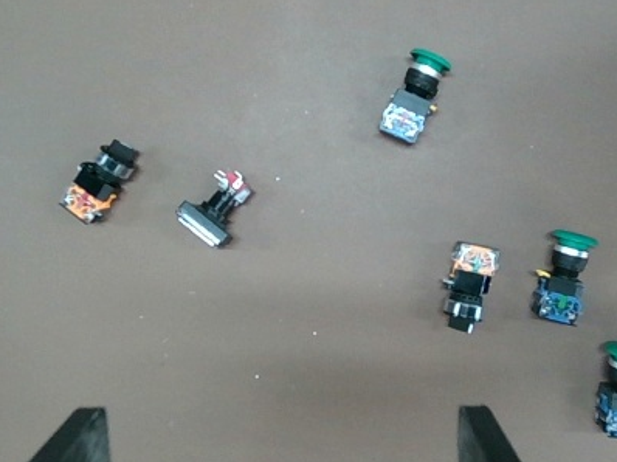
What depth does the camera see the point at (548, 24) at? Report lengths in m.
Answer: 0.526 m
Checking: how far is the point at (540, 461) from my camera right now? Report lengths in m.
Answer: 0.545 m
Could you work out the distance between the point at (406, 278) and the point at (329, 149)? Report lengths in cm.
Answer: 13.7 cm
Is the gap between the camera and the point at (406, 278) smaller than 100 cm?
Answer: yes
